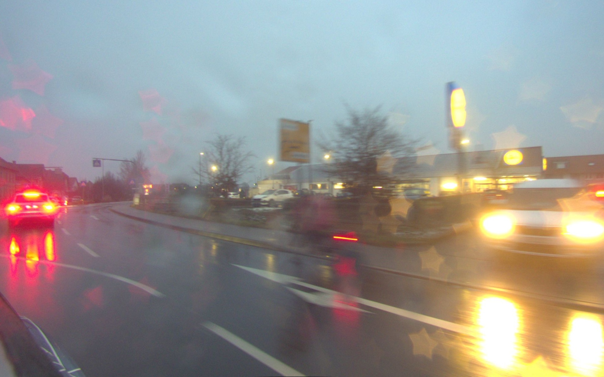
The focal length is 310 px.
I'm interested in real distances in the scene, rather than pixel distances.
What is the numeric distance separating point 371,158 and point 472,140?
5885 millimetres

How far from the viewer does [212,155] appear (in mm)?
30562

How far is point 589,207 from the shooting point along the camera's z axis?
611 centimetres

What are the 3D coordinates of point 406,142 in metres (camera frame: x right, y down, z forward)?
(5.58, -2.23, 15.98)

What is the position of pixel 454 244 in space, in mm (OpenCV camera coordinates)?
(4135, 1458, 8258)

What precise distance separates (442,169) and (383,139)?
107 ft

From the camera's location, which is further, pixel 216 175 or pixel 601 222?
pixel 216 175

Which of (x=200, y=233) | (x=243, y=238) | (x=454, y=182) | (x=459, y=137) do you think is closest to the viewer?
(x=243, y=238)

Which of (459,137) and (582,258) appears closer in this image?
(582,258)

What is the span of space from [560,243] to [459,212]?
5.00 meters

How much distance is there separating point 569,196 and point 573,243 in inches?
82.2

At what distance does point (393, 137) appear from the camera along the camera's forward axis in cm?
1570

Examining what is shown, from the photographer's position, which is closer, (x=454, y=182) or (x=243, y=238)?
(x=243, y=238)

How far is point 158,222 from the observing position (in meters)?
17.2

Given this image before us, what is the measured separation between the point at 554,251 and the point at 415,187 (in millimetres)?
11219

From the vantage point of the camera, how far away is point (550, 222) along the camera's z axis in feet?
19.0

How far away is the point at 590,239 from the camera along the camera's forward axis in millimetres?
5618

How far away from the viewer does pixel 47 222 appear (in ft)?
51.3

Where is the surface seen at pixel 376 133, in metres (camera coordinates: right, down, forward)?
(4.39, -2.87, 17.33)

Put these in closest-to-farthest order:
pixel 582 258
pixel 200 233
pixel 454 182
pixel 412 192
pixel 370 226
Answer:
pixel 582 258 → pixel 370 226 → pixel 200 233 → pixel 412 192 → pixel 454 182

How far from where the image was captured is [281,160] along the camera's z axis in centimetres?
1104

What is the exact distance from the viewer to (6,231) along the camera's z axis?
14524 mm

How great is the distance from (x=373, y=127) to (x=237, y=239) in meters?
9.59
